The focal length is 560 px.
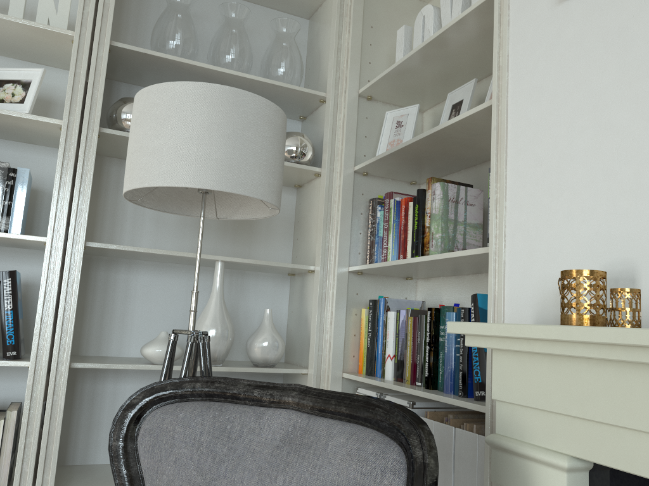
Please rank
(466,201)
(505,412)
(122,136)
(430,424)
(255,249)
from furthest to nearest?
(255,249) > (122,136) > (466,201) > (430,424) > (505,412)

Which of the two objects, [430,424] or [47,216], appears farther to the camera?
[47,216]

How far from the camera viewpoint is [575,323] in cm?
99

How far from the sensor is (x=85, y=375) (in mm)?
2174

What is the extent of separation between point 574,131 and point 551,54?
0.70 feet

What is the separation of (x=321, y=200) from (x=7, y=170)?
1.12 m

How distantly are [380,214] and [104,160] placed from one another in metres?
1.14

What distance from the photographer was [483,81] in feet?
6.91

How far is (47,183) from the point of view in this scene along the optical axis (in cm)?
219

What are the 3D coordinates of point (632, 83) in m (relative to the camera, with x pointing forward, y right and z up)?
(1.08, 0.59, 0.31)

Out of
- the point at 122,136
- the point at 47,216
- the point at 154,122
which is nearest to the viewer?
the point at 154,122

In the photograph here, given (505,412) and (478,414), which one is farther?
(478,414)

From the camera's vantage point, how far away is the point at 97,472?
2.05 metres

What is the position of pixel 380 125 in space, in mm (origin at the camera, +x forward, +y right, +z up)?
(2369, 236, 496)

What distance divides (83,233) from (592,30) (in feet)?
5.20

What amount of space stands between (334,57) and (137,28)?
85cm

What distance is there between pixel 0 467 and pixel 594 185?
1875 mm

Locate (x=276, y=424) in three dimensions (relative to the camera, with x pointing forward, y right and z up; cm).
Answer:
(120, -10, -39)

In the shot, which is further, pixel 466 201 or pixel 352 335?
pixel 352 335

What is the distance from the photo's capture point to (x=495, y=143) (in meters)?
1.42

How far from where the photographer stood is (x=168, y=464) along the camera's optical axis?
4.00 feet

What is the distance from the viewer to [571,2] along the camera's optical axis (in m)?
1.25

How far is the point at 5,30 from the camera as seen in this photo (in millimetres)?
1968
